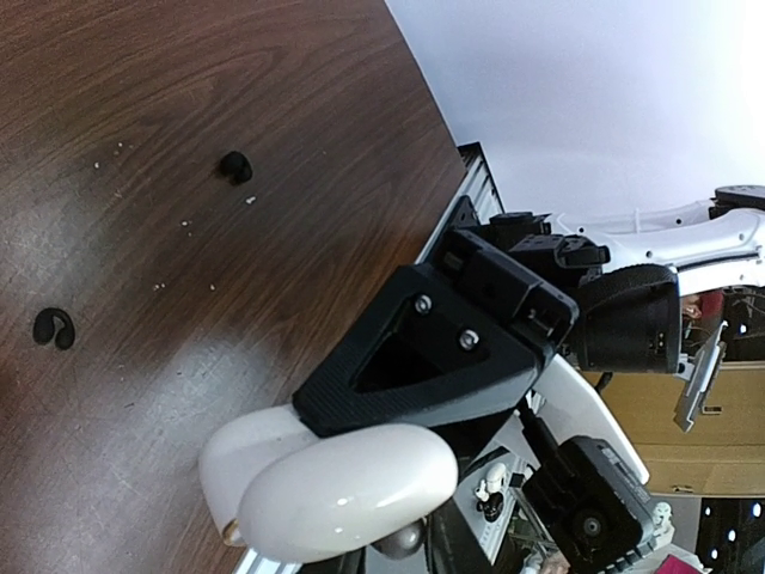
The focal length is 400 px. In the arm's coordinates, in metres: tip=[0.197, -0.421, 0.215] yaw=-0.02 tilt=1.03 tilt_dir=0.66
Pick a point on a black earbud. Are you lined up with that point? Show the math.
Black earbud: at (43, 331)
Where the gripper would land if it went straight down: (141, 407)
Error right in the picture: about -0.068 m
Error up in the picture: about 0.044 m
Picture right, in the arm's axes = (cos(yaw), sin(yaw)) = (cos(-0.02), sin(-0.02)) = (1.000, -0.020)
Picture up, in the arm's axes = (-sin(yaw), cos(yaw)) = (0.020, 1.000)
Move = error right * picture right + error up * picture up = -0.068 * (1.000, -0.020) + 0.044 * (0.020, 1.000) = (-0.067, 0.045) m
Goal = tip + move = (0.197, -0.421) + (-0.067, 0.045) = (0.130, -0.376) m
Distance to move = sqrt((-0.067)^2 + 0.045^2) = 0.081 m
Lined up (within 0.02 m)? 0.081 >= 0.02, so no
